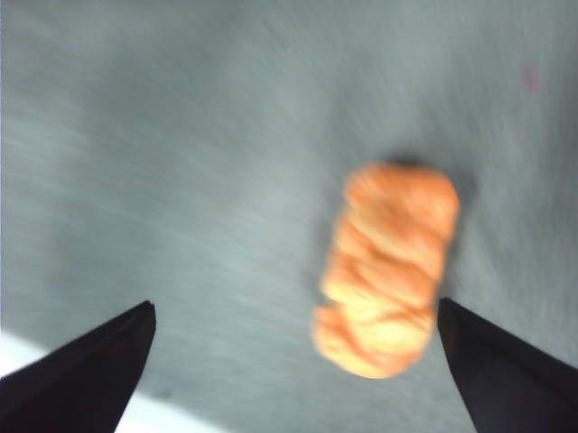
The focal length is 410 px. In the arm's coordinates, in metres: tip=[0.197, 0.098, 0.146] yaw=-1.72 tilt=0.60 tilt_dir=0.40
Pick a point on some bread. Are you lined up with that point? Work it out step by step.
Bread: pixel (388, 265)
Going straight down, the gripper lands at: (357, 294)
Offset right in the picture ~ 0.016 m
Offset up in the picture ~ 0.016 m
Picture right, in the arm's axes = (cos(yaw), sin(yaw)) = (cos(-1.72), sin(-1.72)) = (-0.149, -0.989)
Picture up, in the arm's axes = (-sin(yaw), cos(yaw)) = (0.989, -0.149)
Move = offset right * picture right + offset up * picture up = 0.016 * (-0.149, -0.989) + 0.016 * (0.989, -0.149) = (0.013, -0.018) m
Target = tip + move = (0.197, 0.098) + (0.013, -0.018) = (0.210, 0.080) m
Distance to move = sqrt(0.013**2 + (-0.018)**2) = 0.022 m
Lined up (within 0.02 m)? 0.022 >= 0.02, so no
